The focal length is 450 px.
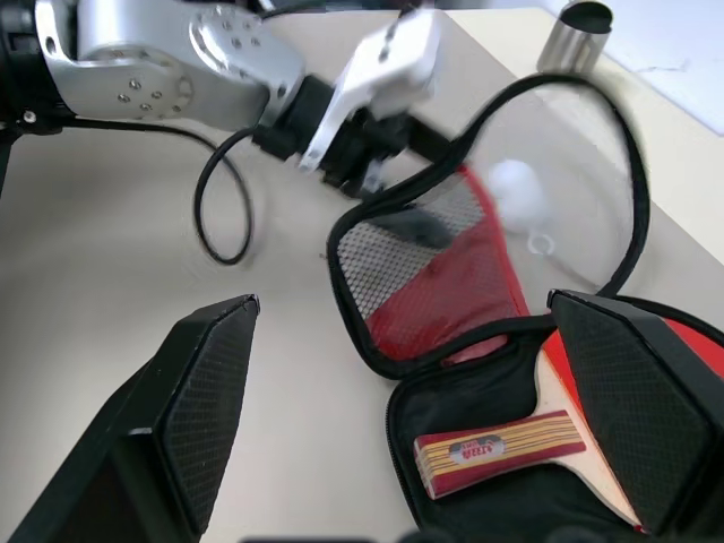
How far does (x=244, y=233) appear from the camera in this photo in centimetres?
34.7

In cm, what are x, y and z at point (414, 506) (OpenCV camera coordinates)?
(3.1, 12.9, 24.1)

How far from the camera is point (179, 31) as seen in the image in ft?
0.75

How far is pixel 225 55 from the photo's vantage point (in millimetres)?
236

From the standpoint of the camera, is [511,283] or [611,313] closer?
[611,313]

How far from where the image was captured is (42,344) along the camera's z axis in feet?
0.93

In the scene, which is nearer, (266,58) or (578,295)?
(578,295)

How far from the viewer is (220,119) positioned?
0.27 metres

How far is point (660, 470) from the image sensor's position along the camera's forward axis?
0.07m

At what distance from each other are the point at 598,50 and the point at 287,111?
499 millimetres

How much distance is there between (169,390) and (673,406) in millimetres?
73

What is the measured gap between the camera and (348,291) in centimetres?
28.3

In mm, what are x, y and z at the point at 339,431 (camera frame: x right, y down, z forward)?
(-10, 97, 266)

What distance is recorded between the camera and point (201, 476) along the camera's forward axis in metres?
0.07

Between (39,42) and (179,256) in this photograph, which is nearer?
(39,42)

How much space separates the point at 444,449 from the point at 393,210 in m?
0.14

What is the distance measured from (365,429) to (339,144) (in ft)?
0.57
